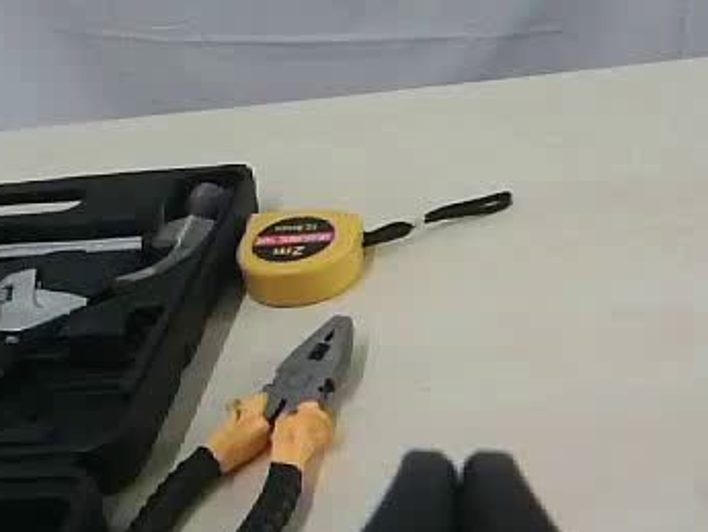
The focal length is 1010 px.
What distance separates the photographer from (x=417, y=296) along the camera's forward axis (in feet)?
1.492

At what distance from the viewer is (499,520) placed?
0.096 meters

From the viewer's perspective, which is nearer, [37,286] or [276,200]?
[37,286]

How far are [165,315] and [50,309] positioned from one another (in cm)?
5.5

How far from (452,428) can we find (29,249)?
25.0 centimetres

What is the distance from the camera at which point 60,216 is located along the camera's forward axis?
0.529 m

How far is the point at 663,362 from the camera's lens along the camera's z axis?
38.8 centimetres

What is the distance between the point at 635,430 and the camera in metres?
0.361

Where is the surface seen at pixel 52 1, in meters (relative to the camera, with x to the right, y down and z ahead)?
(-0.250, -0.221, 0.873)

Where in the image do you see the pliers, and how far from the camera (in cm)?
(302,434), 38.5 cm

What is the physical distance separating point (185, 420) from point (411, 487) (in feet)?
1.051

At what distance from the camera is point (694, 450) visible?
34.9 cm

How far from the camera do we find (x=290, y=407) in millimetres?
393

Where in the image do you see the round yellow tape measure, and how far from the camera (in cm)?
[296,255], 47.9 cm

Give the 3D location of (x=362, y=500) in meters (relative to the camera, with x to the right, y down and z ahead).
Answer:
(0.003, 0.083, 0.358)

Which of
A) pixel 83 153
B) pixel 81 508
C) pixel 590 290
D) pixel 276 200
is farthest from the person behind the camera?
pixel 83 153

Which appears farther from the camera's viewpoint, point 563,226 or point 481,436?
point 563,226

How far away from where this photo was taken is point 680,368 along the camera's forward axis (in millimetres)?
384

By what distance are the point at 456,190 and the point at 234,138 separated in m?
0.167
